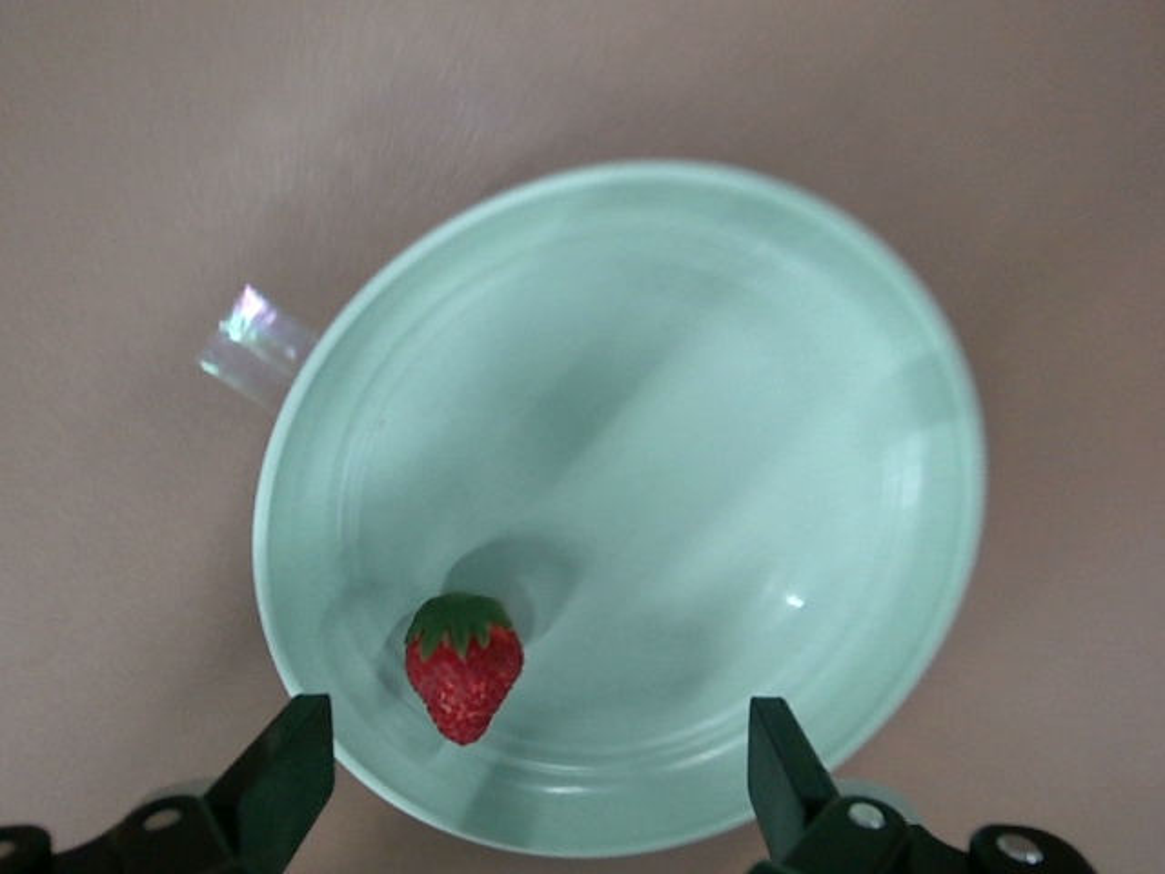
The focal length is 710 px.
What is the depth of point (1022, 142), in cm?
20.5
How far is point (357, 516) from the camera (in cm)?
18.9
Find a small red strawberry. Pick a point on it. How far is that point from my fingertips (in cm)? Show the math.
Where the fingertips would meet: at (543, 711), depth ≈ 16.4 cm
Small red strawberry: at (463, 647), depth ≈ 18.1 cm
Forward = object depth − fingertip depth = 18.1 − 16.4 = 1.7 cm
Right of the fingertips ≈ -2.2 cm
Down from the fingertips ≈ -1.0 cm
Straight-line distance = √(forward² + right² + down²) = √(1.7² + (-2.2)² + (-1.0)²) = 3.0 cm
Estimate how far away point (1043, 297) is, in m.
0.219
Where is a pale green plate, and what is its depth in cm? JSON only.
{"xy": [648, 405], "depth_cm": 20.0}
